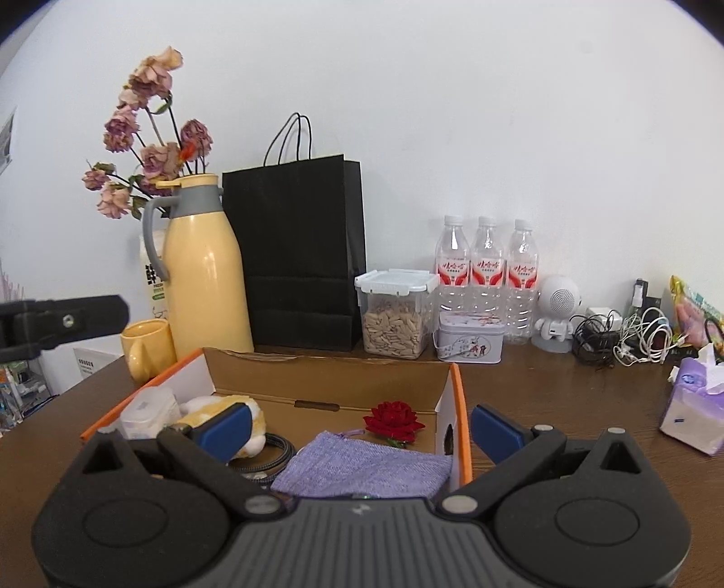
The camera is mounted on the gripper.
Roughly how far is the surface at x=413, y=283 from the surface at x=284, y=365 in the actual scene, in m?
0.232
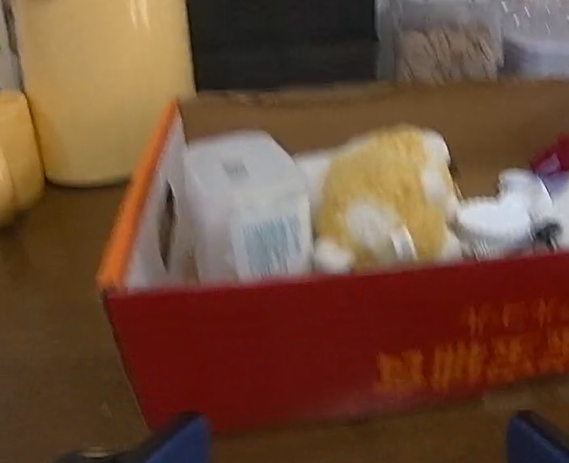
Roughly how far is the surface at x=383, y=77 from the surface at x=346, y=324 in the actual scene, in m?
0.450
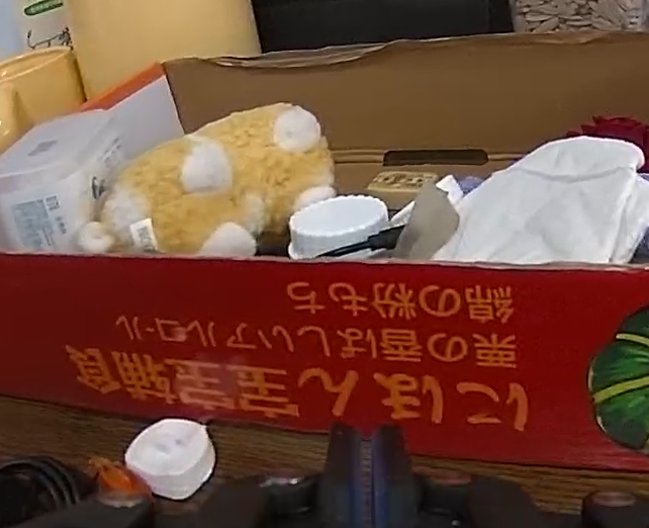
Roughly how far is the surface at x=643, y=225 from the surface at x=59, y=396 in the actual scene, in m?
0.211
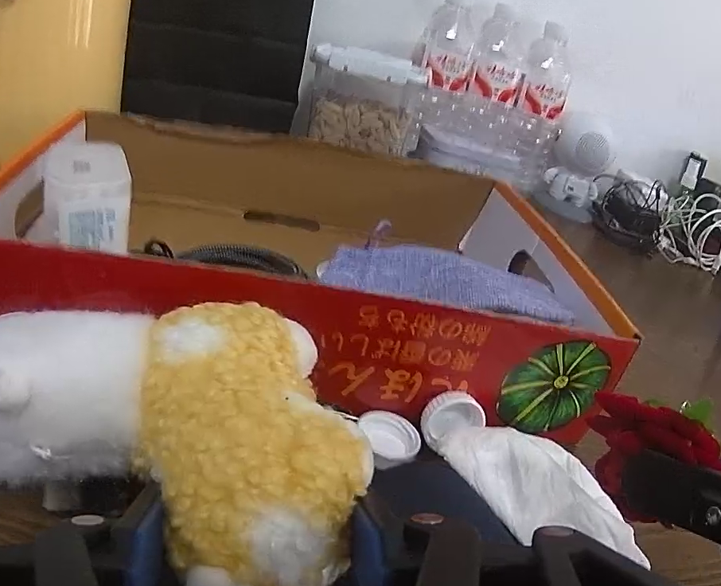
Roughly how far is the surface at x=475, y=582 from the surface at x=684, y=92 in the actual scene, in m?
0.859
